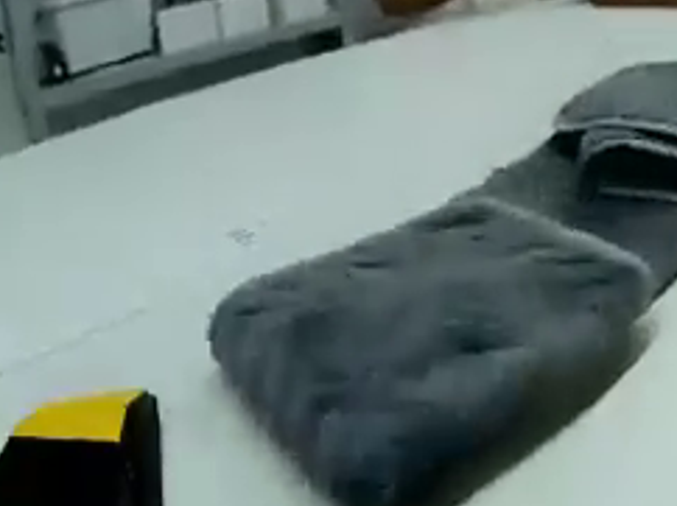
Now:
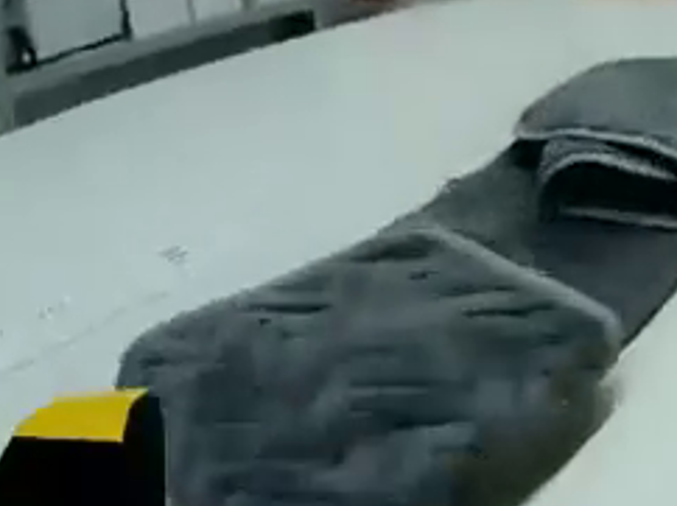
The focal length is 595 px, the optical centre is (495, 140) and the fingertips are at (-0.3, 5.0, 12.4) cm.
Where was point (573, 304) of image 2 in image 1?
[613, 256]
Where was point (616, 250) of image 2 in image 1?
[647, 220]
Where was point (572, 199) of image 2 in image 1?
[608, 180]
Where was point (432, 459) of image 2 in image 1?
[502, 376]
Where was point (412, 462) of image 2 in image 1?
[485, 379]
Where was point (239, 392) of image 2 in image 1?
[330, 331]
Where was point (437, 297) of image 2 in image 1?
[496, 254]
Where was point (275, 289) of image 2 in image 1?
[355, 251]
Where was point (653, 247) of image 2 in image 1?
out of view
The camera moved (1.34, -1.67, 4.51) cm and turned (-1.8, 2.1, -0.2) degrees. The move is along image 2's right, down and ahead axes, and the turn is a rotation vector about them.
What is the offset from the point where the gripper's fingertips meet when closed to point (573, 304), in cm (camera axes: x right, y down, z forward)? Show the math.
Match in image 1: (613, 256)
Lens distortion: small
Corrected for the turn = (613, 256) rotated by (1.8, -2.1, 0.2) degrees = (590, 236)
Shift in y = 236 − 304 = -68 px
Pixels from centre = 236 − 140 = 96 px
Depth = (focal length × move down − pixels from centre × move ahead) / shift = (595 × (-1.67) − 96 × 4.51) / (-68) = (-993.65 − 432.96) / (-68) = -1426.61 / (-68) = 21.0 cm
Right of the camera ≈ 2.8 cm
Down from the camera ≈ 6.0 cm
Offset = (right, down, depth) − fingertips = (2.8, 6.0, 21.0) − (-0.3, 5.0, 12.4) = (3.1, 1.0, 8.6) cm
Between the fingers? no
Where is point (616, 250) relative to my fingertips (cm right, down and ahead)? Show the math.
Match in image 1: (647, 220)
Lens distortion: small
Corrected for the turn = (647, 220) rotated by (1.8, -2.1, 0.2) degrees = (623, 201)
Shift in y = 201 − 250 = -49 px
Pixels from centre = 201 − 140 = 61 px
Depth = (focal length × move down − pixels from centre × move ahead) / shift = (595 × (-1.67) − 61 × 4.51) / (-49) = (-993.65 − 275.11) / (-49) = -1268.76 / (-49) = 25.9 cm
Right of the camera ≈ 5.4 cm
Down from the camera ≈ 4.9 cm
Offset = (right, down, depth) − fingertips = (5.4, 4.9, 25.9) − (-0.3, 5.0, 12.4) = (5.7, -0.1, 13.5) cm
Between the fingers? no
